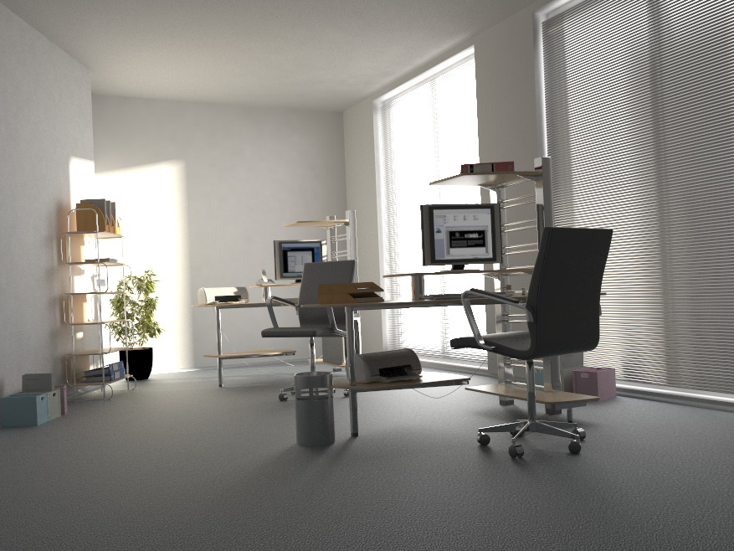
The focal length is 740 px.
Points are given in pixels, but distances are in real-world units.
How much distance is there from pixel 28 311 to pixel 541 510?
436 cm

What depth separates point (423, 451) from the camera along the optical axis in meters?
3.61

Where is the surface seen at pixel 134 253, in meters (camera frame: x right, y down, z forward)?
(-2.50, -0.24, 7.96)

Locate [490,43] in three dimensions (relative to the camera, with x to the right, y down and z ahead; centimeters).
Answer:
(106, -198, 638)

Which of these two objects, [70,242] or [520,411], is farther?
[70,242]

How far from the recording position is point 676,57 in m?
4.75

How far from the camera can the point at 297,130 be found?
29.0ft

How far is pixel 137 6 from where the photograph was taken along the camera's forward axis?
556 centimetres

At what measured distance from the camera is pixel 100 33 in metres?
6.08

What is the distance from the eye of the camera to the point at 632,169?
201 inches

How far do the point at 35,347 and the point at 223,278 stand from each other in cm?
292

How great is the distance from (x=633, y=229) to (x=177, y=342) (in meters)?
5.05

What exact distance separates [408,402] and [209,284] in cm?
379

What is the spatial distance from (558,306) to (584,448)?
0.72 meters

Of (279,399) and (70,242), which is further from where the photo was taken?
(70,242)

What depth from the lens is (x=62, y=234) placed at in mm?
6245

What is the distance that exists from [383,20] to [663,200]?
2.69 meters

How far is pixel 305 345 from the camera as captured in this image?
8.78m

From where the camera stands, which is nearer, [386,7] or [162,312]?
[386,7]

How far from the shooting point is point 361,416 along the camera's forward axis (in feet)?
15.4

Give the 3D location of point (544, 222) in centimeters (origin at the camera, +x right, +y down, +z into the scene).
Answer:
(107, -32, 451)

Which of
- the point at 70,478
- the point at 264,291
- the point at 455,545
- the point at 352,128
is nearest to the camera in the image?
the point at 455,545

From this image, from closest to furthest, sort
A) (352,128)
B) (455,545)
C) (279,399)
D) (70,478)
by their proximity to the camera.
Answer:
(455,545) → (70,478) → (279,399) → (352,128)
